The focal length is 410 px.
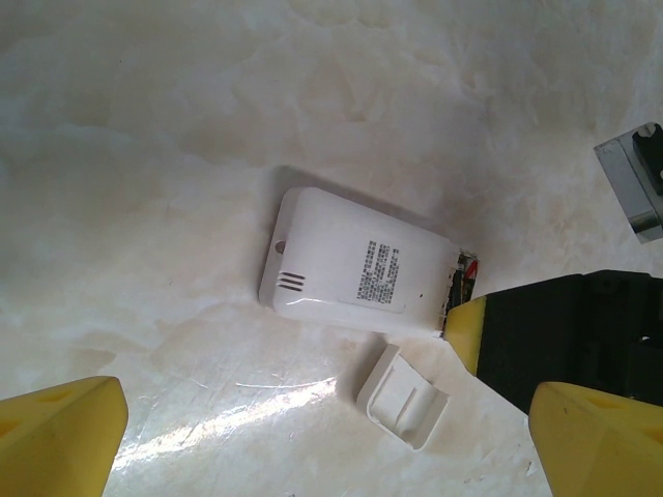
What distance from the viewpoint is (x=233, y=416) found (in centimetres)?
16.6

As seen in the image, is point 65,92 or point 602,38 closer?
point 65,92

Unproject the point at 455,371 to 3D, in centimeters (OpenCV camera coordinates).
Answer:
(7.9, 7.2, 24.5)

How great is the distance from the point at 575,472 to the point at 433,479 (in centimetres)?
18.8

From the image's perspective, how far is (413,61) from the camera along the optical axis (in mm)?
206

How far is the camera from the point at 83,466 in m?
0.079

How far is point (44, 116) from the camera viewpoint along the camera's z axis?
4.86 inches

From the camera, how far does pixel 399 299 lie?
189 mm

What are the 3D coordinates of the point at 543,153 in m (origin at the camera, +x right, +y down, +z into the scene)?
(0.151, -0.068, 0.280)

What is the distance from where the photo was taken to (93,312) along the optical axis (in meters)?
0.135

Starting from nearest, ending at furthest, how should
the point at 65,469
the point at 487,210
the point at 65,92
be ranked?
the point at 65,469 < the point at 65,92 < the point at 487,210

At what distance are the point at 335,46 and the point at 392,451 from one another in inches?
8.11

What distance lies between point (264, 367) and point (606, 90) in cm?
34.4

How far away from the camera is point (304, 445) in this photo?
18.7 cm

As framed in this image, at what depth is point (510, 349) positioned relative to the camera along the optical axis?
166mm

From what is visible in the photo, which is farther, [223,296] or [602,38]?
[602,38]

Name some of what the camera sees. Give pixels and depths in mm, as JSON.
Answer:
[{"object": "counter", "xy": [156, 155], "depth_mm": 142}]

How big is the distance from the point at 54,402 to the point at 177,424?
85 millimetres
